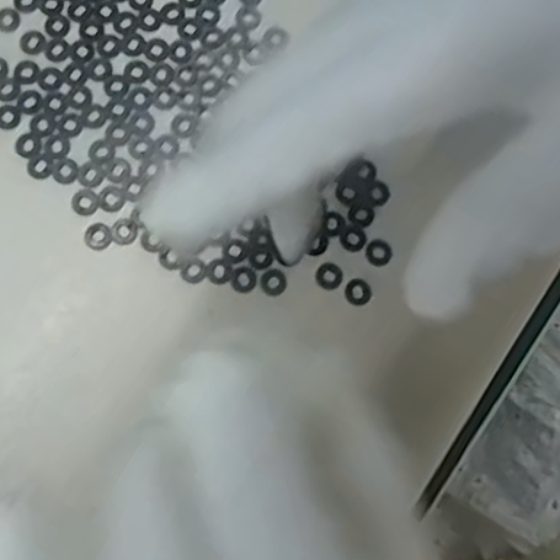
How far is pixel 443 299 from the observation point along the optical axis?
171mm

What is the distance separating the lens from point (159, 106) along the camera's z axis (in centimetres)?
30.1

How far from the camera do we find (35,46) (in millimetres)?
297

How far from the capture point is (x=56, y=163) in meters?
0.296

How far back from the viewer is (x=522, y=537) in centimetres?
33.9

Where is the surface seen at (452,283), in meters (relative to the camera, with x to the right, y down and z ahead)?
(0.039, 0.000, 0.171)

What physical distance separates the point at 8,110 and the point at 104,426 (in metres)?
0.131

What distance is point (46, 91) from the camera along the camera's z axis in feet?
0.973

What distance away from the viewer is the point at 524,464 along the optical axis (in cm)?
35.2

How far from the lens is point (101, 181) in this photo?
0.297m

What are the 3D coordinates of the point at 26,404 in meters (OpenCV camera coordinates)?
(-0.096, 0.045, 0.290)

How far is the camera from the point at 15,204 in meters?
0.295

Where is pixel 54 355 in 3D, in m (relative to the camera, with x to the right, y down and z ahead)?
(-0.087, 0.027, 0.293)
